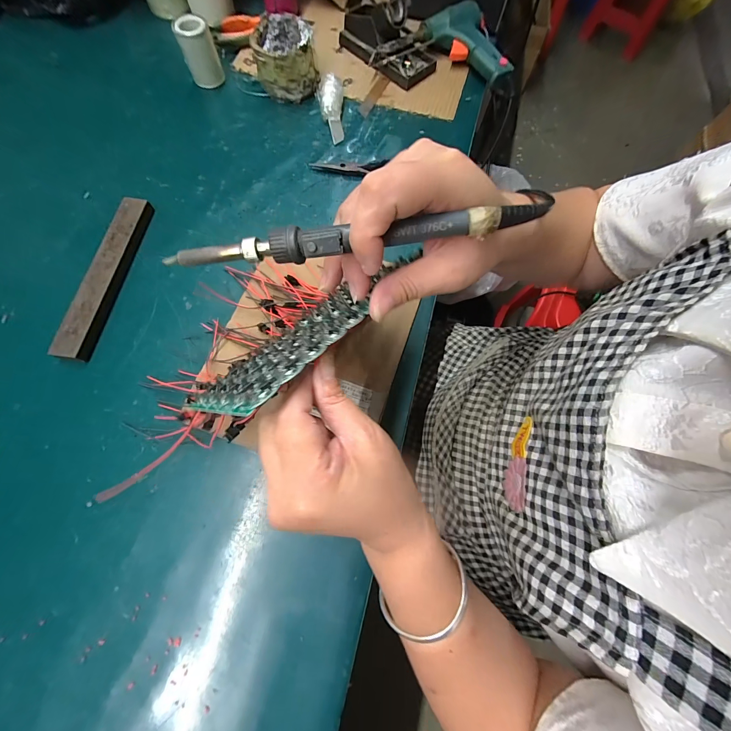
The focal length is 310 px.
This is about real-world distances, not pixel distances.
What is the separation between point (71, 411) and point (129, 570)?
169 millimetres

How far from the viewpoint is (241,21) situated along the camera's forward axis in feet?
1.678

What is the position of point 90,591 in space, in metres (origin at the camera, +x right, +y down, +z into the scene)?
(-0.236, 0.194, 0.269)

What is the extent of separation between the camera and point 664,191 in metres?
0.242

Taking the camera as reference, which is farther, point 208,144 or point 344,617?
point 208,144

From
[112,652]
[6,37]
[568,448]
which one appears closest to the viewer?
[568,448]

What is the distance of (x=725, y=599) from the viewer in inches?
4.62

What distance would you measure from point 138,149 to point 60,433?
0.406 metres

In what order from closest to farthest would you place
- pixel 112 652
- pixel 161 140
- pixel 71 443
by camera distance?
pixel 112 652 < pixel 71 443 < pixel 161 140

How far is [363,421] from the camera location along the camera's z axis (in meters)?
0.182

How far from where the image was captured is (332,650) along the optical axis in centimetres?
25.7

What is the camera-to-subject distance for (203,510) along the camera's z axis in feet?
0.948

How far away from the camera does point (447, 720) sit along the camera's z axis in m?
0.208

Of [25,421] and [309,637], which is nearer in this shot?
[309,637]

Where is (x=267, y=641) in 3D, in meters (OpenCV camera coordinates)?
(-0.081, 0.229, 0.259)

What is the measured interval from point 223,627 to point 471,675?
198mm

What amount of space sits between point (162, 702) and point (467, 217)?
40.9 cm

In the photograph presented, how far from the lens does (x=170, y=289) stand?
365mm

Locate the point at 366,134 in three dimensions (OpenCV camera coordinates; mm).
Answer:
(1, -338, 457)

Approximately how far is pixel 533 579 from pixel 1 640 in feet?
1.385

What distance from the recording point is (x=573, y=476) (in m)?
0.184

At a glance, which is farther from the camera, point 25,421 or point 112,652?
point 25,421

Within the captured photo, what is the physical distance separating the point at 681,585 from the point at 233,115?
664 millimetres
